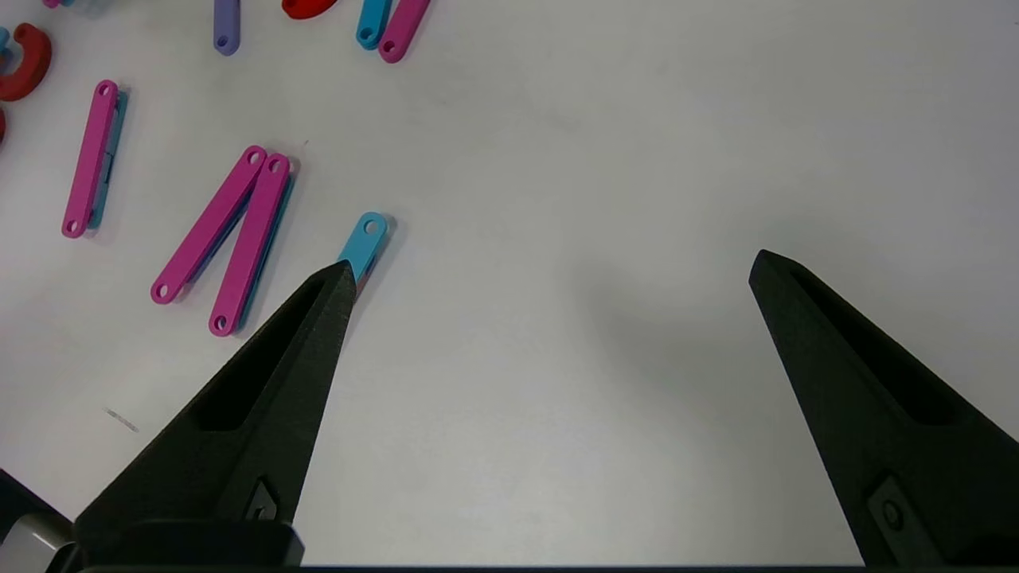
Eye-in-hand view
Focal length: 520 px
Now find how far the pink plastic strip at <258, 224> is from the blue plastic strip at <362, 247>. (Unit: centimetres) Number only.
8.2

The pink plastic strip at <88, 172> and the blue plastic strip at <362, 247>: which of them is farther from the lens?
pink plastic strip

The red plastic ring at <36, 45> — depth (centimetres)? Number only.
44.4

